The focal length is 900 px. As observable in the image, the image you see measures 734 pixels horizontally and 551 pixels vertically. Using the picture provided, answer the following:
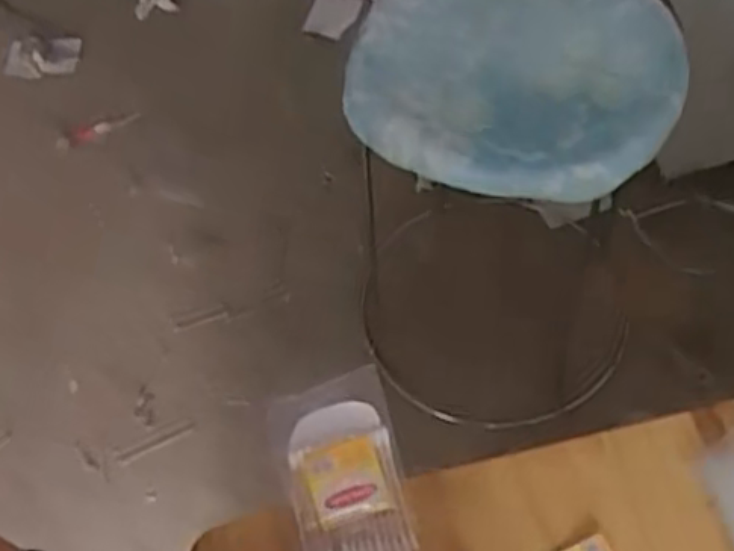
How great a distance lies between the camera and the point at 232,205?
1.220 m

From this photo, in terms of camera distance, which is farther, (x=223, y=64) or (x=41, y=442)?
(x=223, y=64)

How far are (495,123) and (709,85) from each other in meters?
0.607

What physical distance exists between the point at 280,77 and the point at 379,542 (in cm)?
110.5

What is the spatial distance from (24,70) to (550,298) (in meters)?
0.860

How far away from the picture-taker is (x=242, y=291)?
113.4cm

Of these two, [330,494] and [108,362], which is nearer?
[330,494]

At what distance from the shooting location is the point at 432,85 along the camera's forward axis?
29.81 inches

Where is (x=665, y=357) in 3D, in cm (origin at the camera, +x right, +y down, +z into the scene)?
(41.7, 11.5, 121.8)

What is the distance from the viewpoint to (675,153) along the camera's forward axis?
50.73 inches

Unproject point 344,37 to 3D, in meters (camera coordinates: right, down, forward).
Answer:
(-0.032, -0.364, 1.383)

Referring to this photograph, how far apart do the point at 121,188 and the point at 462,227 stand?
1.541 ft

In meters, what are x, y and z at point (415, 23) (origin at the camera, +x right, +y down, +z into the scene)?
(0.046, -0.233, 0.831)

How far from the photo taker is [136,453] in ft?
3.426

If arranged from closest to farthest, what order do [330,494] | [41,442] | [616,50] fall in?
[330,494] < [616,50] < [41,442]

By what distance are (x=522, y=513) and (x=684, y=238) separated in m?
0.751

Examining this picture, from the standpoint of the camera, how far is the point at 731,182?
1.131 meters

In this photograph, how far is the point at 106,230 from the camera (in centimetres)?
124.4

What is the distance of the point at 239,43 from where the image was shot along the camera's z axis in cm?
146.9

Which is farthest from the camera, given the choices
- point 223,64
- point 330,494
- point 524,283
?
point 223,64

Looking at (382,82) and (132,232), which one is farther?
(132,232)

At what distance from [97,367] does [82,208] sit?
0.253m

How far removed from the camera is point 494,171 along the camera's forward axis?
2.365ft
